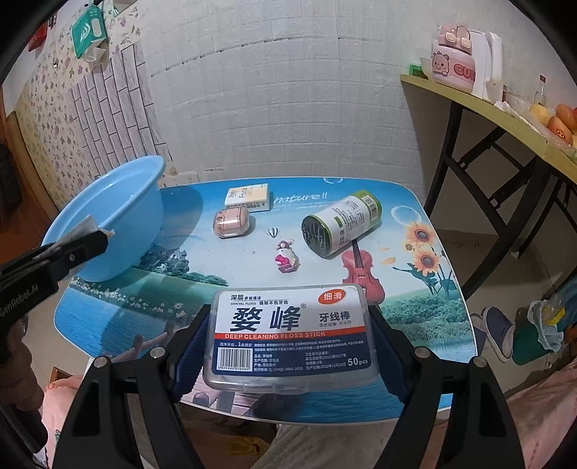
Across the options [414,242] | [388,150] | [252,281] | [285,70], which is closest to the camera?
[252,281]

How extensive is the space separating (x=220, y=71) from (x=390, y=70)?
0.56m

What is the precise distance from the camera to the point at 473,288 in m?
0.42

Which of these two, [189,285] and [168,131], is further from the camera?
[168,131]

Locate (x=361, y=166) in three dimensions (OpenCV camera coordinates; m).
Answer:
(0.272, -0.305, 0.762)

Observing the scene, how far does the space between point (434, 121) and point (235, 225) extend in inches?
30.54

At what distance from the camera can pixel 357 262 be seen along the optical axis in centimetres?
23.9

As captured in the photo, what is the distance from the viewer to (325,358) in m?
0.09

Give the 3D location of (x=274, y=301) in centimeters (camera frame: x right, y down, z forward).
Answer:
(-0.7, 2.6, 10.4)

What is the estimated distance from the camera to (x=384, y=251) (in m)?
0.25

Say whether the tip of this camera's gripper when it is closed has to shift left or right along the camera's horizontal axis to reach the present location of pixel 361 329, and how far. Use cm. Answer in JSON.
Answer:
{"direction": "right", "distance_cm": 3.2}

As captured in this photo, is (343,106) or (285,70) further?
(343,106)

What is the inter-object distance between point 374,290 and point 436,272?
0.288 ft

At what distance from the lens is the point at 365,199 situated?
0.25 meters

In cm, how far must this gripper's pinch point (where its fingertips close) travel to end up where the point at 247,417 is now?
10.4

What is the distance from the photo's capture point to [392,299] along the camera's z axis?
0.661 ft

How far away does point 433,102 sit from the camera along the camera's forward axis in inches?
20.07

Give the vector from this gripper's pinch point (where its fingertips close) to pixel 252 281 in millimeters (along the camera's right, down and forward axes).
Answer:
(-39, 0, 102)

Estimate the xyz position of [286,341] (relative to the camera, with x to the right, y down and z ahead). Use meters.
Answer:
(-0.001, 0.041, 0.091)

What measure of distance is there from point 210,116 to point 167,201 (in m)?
0.50

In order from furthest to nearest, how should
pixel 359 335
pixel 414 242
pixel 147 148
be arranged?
1. pixel 147 148
2. pixel 414 242
3. pixel 359 335

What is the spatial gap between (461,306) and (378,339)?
0.18 meters

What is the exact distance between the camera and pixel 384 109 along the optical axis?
0.58 meters

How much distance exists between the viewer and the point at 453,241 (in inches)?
36.80

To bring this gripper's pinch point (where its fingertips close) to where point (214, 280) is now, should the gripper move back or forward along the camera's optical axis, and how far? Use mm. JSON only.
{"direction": "forward", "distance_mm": 106}

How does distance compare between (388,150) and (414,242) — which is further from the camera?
(388,150)

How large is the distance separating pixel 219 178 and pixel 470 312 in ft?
4.03
